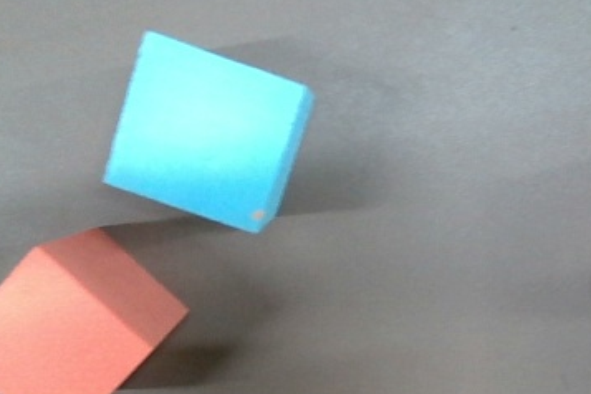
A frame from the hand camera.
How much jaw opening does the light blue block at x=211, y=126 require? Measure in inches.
2.5 inches
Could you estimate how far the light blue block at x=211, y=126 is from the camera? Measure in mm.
237 millimetres
